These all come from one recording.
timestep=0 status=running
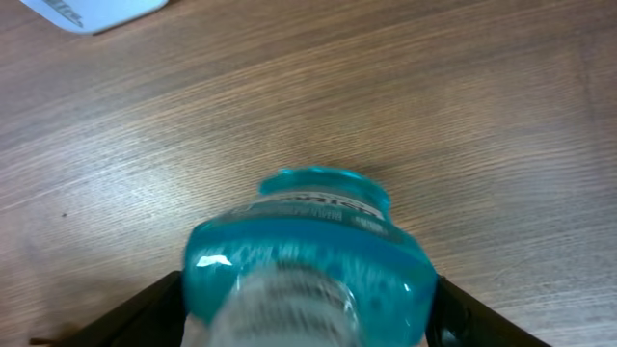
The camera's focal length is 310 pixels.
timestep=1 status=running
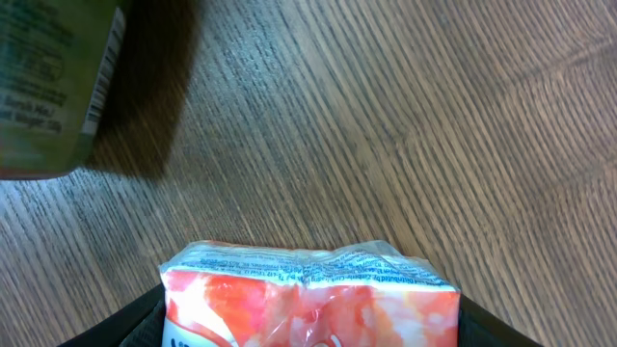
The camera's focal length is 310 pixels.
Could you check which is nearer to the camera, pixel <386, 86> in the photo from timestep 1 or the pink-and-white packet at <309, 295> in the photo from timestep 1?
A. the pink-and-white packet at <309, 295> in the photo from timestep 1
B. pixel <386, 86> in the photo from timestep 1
A
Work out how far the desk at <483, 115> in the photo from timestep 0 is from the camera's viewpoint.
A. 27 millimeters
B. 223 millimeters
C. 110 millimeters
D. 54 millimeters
B
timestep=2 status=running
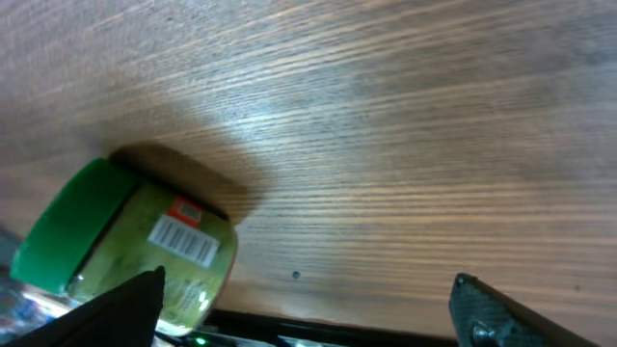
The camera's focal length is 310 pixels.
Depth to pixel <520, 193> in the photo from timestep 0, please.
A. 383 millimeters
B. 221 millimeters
B
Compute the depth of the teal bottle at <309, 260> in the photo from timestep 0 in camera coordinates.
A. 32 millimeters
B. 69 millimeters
B
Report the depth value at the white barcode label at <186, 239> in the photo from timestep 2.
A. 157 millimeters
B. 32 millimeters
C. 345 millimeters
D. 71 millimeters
A
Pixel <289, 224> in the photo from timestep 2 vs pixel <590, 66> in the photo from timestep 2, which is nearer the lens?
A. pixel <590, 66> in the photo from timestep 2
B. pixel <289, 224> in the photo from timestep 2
A
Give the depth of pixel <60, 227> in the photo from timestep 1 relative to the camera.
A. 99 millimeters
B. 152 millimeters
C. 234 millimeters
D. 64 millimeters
A
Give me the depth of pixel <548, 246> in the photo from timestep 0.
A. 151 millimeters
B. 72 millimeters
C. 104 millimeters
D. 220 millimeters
D
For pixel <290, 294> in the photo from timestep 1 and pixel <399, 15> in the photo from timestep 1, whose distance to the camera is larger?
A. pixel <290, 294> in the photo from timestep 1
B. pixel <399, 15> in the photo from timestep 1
B
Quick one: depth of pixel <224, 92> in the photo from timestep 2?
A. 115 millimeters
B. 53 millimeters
A
